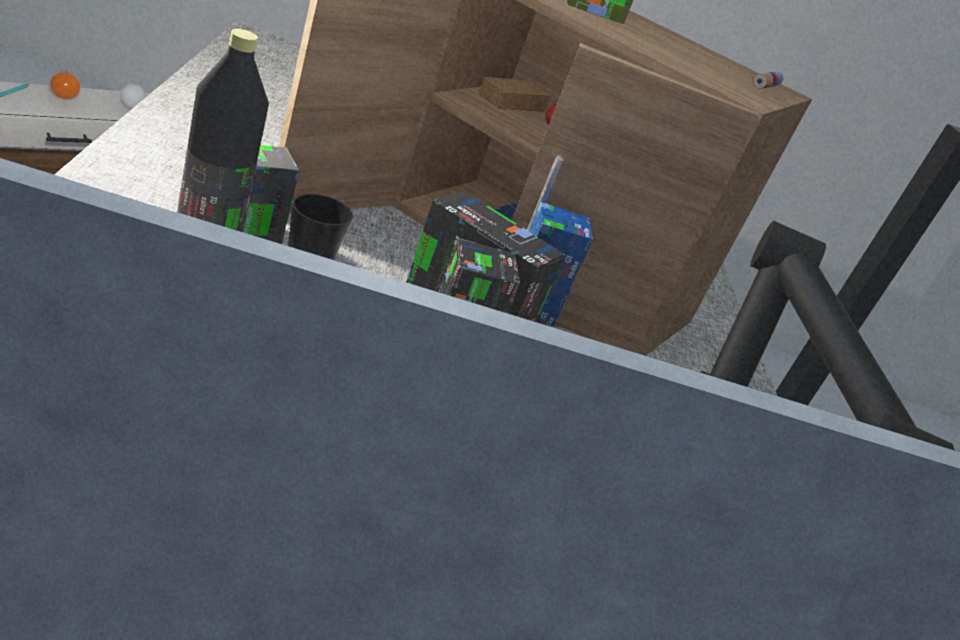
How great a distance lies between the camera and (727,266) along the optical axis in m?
3.522

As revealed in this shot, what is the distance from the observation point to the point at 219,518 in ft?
2.039

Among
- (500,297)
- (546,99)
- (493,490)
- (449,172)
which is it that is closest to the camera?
(493,490)

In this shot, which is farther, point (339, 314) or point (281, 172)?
point (281, 172)

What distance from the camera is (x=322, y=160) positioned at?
133.9 centimetres

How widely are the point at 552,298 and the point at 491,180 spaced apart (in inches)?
21.40

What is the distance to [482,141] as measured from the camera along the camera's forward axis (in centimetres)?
161.1

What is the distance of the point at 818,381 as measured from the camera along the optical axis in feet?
10.103

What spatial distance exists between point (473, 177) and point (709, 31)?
183.3cm

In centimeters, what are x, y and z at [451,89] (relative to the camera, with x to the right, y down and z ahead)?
(-4.7, -37.7, 143.2)

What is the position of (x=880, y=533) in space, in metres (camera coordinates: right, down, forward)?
(0.276, 0.147, 0.602)

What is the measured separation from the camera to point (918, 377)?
3.599m

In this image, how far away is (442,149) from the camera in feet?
4.967

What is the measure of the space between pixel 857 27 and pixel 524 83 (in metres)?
2.050

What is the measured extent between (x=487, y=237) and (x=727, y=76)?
0.458 metres

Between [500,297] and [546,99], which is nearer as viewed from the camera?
[500,297]

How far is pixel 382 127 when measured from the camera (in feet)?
4.520

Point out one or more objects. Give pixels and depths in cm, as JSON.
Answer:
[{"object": "box", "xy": [514, 94], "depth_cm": 143.2}, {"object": "battery", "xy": [767, 79], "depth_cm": 122.4}]
